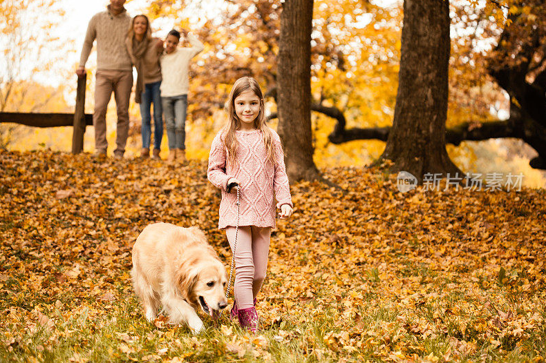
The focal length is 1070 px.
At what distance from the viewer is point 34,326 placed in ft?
25.8

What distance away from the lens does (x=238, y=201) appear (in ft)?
25.8

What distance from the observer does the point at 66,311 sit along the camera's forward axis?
32.2 feet

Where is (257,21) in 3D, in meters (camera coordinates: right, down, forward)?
(-0.49, -5.06, 33.85)

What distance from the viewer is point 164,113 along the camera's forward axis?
20.8 m

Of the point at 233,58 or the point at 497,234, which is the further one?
the point at 233,58

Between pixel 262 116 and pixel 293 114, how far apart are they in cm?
1073

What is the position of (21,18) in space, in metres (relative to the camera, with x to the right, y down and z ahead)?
(-7.40, -4.80, 31.57)

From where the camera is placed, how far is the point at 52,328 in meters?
7.59

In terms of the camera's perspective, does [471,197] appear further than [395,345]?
Yes

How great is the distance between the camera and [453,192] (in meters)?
18.0

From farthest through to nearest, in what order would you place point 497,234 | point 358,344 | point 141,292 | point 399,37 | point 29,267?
point 399,37, point 497,234, point 29,267, point 141,292, point 358,344

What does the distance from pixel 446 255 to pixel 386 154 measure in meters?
5.61

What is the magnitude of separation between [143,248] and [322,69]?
2753 cm

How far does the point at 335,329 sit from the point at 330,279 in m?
4.70

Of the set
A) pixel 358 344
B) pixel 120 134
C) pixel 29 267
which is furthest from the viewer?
pixel 120 134

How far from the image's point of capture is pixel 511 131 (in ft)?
94.5

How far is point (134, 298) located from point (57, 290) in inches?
44.6

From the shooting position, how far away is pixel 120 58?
20018 mm

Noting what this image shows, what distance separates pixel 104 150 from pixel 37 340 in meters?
14.4

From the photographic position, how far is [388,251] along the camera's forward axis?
1454 centimetres

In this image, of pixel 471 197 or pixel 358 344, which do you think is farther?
pixel 471 197

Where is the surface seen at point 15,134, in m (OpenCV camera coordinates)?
(-9.10, -1.67, 38.01)
